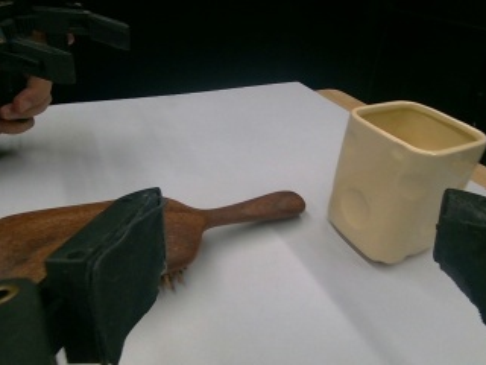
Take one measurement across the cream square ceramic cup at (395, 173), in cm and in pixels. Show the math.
Physical size ≈ 13.2 cm
Opposite edges: (358, 249), (429, 108)
Size in pixels = √((429 - 358)² + (249 - 108)²) = 158 px
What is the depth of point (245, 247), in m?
0.28
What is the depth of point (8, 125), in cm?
32.5
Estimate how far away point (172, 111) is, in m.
0.49
